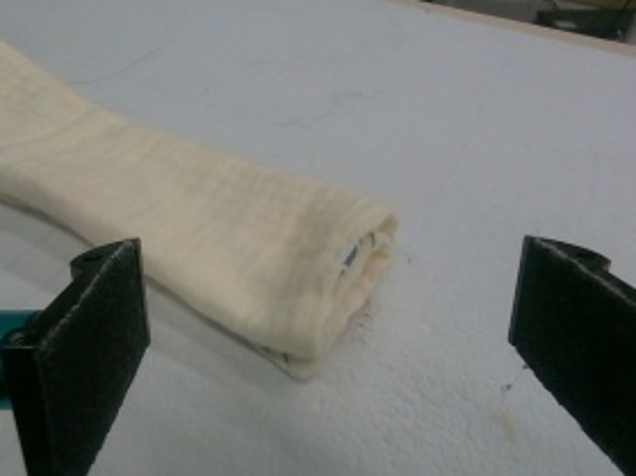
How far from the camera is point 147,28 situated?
0.34m

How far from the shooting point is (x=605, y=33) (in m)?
1.91

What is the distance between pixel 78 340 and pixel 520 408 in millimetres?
140

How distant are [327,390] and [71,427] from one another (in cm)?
10.2

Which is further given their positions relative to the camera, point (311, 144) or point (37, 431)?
point (311, 144)

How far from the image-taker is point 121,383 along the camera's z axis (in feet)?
0.28

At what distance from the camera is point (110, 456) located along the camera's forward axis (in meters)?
0.14

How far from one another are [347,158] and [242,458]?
0.15 m

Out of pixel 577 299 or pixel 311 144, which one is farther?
pixel 311 144

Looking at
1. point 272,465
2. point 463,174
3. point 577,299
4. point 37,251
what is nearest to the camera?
point 577,299

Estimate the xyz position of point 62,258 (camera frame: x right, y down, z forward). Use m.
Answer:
(-0.101, 0.008, 0.189)

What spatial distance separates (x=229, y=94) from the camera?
0.29 metres

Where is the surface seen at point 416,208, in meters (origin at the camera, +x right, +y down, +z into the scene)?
(0.043, -0.013, 0.226)

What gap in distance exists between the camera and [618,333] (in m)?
0.08

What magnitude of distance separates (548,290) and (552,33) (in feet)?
1.18

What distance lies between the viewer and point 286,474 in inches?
5.48

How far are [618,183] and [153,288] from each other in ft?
0.73

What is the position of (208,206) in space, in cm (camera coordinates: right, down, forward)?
(-4.3, -1.2, 19.2)

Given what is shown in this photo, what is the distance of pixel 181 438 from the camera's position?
0.471ft

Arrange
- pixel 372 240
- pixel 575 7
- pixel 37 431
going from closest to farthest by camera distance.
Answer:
1. pixel 37 431
2. pixel 372 240
3. pixel 575 7

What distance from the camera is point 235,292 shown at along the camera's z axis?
16.3 cm

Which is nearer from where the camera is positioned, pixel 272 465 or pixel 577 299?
pixel 577 299

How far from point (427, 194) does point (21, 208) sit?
18.2 cm
